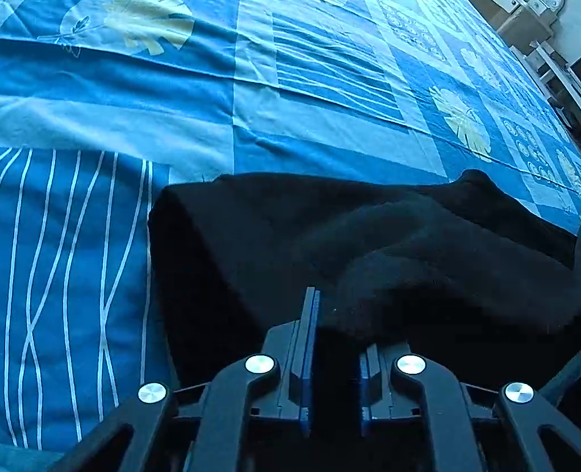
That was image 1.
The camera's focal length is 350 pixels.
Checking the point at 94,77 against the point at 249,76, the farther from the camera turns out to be the point at 249,76.
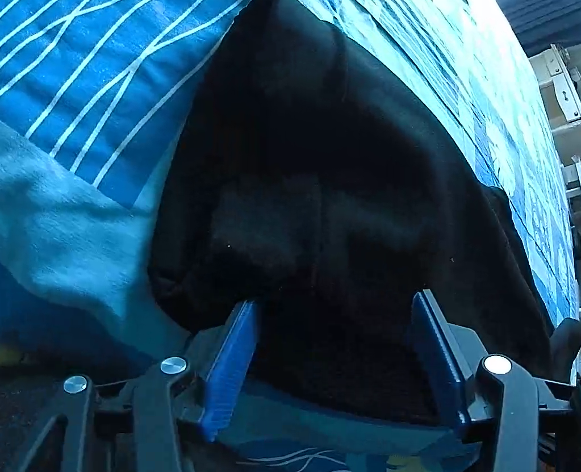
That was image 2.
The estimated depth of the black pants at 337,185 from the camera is 14 centimetres.
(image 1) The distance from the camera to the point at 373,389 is 7 centimetres.
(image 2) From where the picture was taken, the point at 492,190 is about 31 centimetres away.
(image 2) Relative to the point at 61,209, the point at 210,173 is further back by 2 centimetres.
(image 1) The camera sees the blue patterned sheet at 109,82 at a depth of 21 centimetres.
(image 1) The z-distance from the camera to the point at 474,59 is 66 centimetres.
